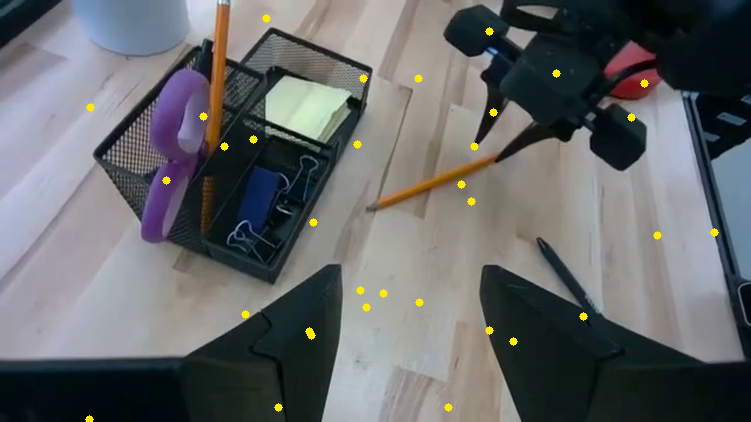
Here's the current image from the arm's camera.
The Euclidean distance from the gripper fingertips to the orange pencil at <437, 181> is 26cm.
